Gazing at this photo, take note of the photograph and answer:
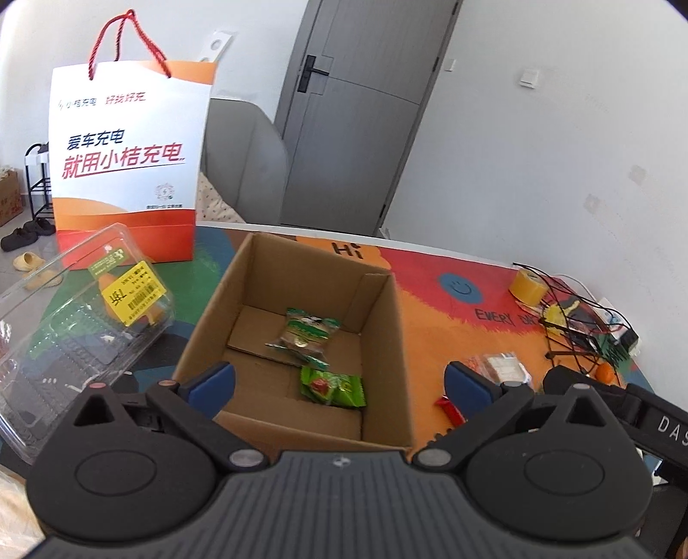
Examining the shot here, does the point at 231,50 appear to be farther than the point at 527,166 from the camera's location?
Yes

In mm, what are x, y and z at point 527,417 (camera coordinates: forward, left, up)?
(81, -58, -40)

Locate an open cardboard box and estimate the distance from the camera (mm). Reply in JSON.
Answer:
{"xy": [388, 345], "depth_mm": 275}

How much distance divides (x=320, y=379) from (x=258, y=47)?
1769mm

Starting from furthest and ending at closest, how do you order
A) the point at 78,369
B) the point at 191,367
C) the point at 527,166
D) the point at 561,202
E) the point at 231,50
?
1. the point at 231,50
2. the point at 527,166
3. the point at 561,202
4. the point at 78,369
5. the point at 191,367

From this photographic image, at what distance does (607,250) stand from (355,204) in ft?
5.289

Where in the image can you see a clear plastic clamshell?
(73, 327)

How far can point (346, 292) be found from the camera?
1.128ft

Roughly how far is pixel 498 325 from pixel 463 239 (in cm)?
98.5

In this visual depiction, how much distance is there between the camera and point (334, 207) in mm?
2063

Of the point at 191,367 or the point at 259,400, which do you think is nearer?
the point at 191,367

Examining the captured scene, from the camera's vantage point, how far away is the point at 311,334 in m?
0.320

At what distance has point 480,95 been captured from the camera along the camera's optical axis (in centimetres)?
124.0

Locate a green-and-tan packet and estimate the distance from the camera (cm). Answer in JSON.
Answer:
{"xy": [305, 333], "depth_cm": 31.7}

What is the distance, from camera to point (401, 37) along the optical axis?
141.6 centimetres

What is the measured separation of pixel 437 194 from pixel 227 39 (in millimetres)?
1414

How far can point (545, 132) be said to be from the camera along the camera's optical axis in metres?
0.912

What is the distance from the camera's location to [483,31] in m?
1.146

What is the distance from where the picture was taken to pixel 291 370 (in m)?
0.306

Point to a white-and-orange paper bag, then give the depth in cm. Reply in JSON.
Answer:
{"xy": [129, 162], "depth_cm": 28.4}

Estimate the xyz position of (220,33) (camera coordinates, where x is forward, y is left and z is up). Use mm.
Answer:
(1193, 630, 1336)
